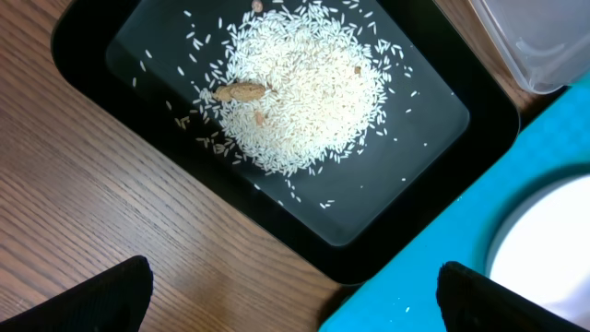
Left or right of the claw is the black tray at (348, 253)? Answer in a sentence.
The lateral correction needed for the black tray at (348, 253) is to the right.
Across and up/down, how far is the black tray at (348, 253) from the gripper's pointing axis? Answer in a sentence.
The sideways and vertical offset from the gripper's axis to the black tray at (348, 253) is 4.8 cm to the right and 11.6 cm down.
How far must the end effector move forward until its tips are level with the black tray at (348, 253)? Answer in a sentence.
Depth-wise, along the approach, the black tray at (348, 253) lies in front of the fingers by 13.7 cm.
